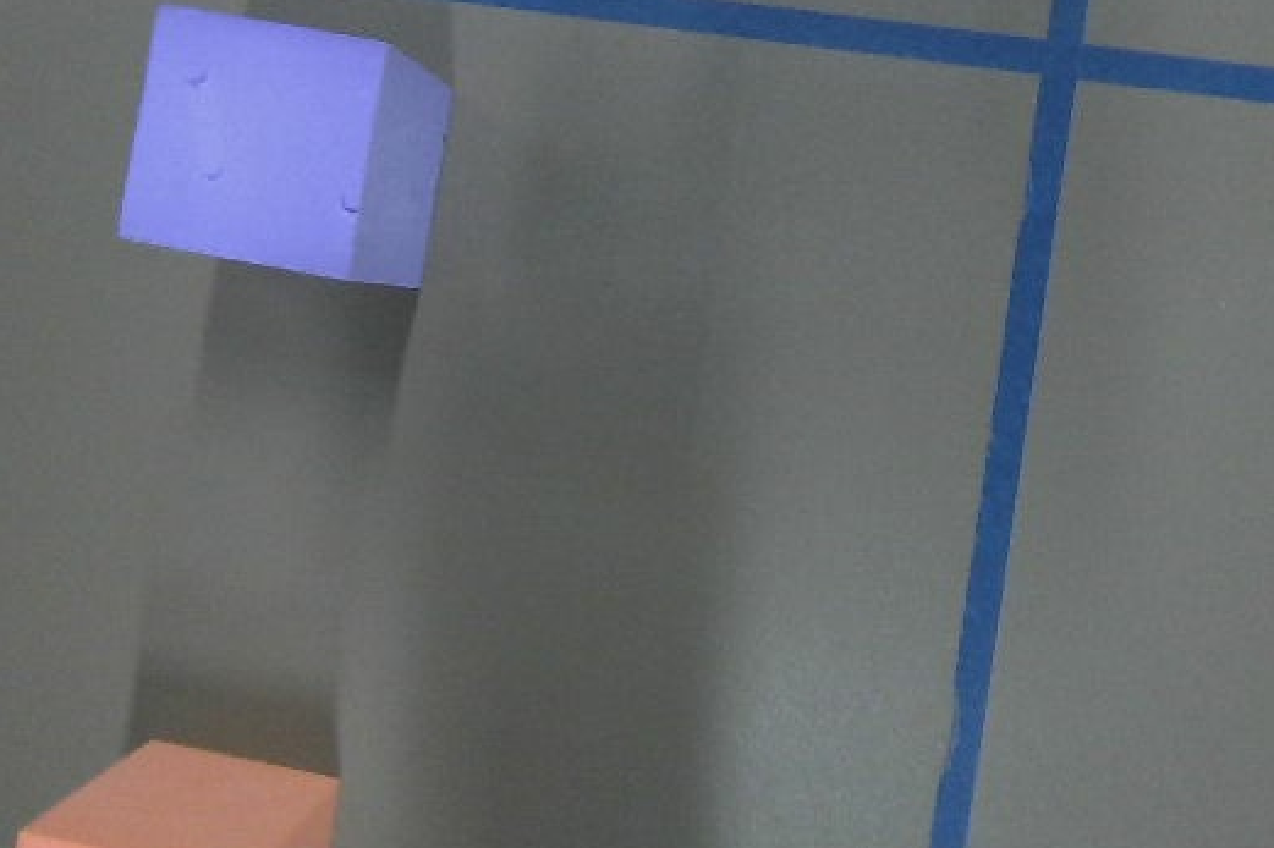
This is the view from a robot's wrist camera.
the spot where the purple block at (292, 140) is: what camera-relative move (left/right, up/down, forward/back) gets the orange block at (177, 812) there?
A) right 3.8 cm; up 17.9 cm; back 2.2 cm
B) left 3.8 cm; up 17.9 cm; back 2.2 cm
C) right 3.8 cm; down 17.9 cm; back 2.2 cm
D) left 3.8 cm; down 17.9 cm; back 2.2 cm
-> A
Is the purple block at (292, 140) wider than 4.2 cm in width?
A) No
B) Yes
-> B
